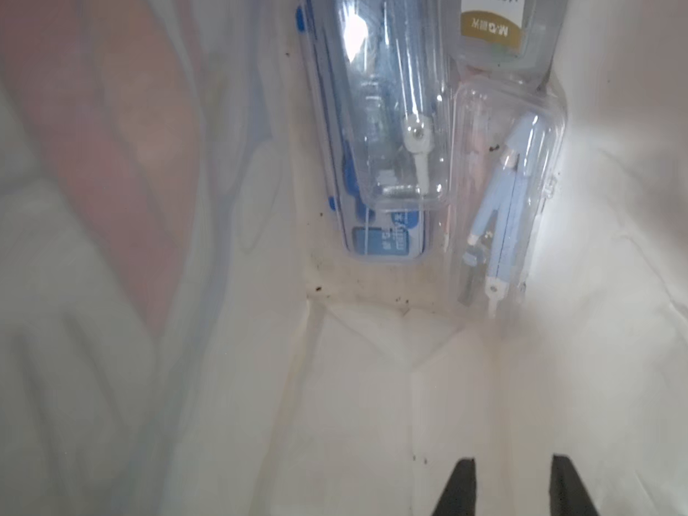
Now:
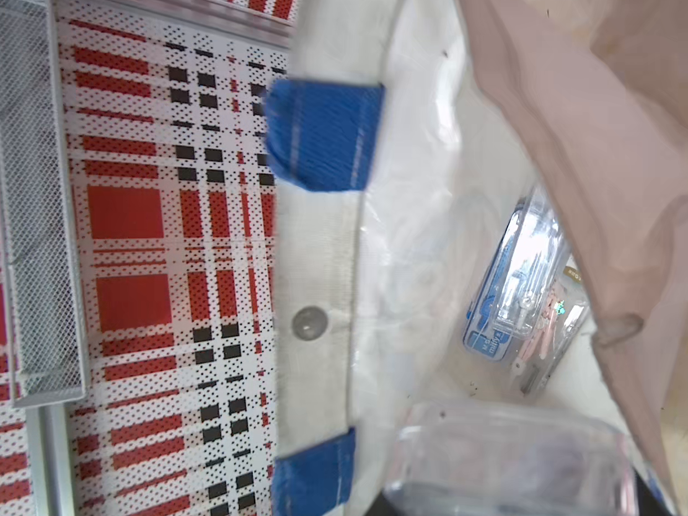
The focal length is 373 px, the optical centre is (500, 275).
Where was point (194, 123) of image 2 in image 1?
out of view
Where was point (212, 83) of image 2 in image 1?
out of view
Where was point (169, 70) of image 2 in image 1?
out of view
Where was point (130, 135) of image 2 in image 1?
out of view
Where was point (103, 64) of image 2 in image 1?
out of view
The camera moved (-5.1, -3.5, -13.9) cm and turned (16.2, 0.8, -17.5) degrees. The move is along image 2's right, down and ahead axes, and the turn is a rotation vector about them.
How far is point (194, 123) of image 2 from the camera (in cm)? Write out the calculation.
Same point in image 1: out of view, so can't triangulate
Estimated depth ≈ 57.4 cm
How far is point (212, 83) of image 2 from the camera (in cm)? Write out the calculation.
Same point in image 1: out of view, so can't triangulate
Estimated depth ≈ 59.0 cm
